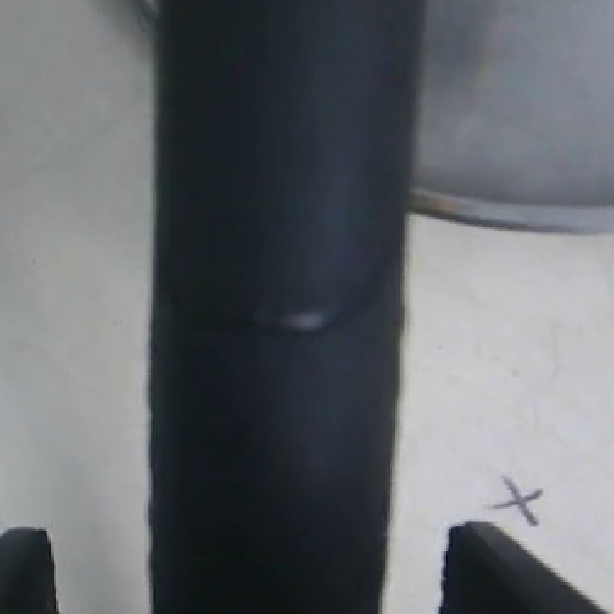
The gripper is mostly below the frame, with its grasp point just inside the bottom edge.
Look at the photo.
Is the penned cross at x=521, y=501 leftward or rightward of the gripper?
Right.
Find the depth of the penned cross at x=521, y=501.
Roughly 15.1 centimeters.
